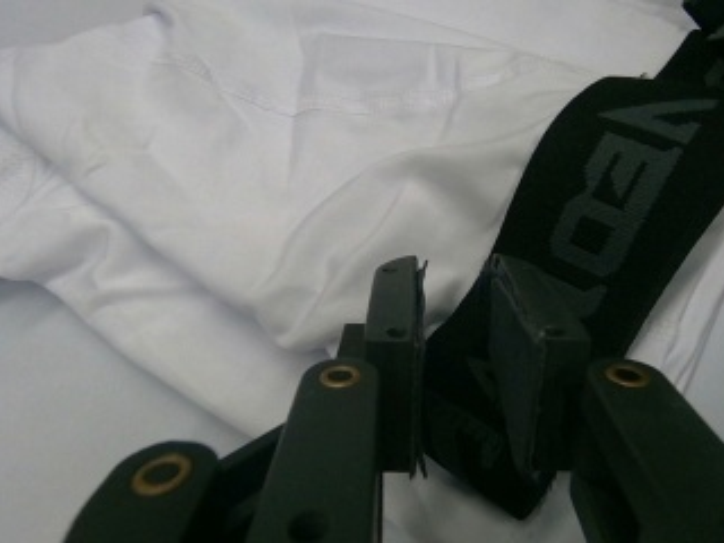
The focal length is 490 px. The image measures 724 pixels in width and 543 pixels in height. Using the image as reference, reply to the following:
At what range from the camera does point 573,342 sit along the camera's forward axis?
6.9 centimetres

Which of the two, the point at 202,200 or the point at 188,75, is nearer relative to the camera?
the point at 202,200

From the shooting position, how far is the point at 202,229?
14.8cm

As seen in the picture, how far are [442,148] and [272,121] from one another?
0.206 feet

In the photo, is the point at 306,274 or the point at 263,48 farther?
the point at 263,48

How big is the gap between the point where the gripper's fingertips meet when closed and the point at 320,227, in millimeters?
40

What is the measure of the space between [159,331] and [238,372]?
0.028 meters

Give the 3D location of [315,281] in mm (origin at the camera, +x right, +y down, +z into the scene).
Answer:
(-11, 2, 120)

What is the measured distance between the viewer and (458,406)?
92 millimetres

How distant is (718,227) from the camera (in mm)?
121

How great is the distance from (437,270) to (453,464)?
0.145 ft

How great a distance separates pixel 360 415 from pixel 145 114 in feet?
0.480

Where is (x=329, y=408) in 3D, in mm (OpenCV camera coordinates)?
(-4, 18, 64)

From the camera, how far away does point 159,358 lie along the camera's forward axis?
0.136 meters

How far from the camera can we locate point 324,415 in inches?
2.46

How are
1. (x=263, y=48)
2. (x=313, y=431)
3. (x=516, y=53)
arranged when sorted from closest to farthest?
(x=313, y=431), (x=516, y=53), (x=263, y=48)

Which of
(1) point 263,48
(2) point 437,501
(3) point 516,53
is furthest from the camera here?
(1) point 263,48

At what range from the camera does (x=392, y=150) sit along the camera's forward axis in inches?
6.16

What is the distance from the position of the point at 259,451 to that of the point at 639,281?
90mm

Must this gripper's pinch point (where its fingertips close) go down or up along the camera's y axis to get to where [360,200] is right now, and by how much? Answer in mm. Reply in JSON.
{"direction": "up", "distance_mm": 27}

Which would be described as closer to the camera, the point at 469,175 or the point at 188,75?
the point at 469,175

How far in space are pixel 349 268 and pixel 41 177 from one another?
0.115 m

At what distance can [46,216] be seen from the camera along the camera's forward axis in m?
0.155

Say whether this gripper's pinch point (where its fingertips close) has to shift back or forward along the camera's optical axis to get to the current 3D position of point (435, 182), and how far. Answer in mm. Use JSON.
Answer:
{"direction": "forward", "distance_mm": 23}

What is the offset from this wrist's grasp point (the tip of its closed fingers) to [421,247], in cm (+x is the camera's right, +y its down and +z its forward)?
(-0.5, -1.3, 1.1)

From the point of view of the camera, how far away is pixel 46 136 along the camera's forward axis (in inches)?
6.35

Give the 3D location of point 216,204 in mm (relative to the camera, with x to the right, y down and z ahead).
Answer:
(-44, -20, 154)
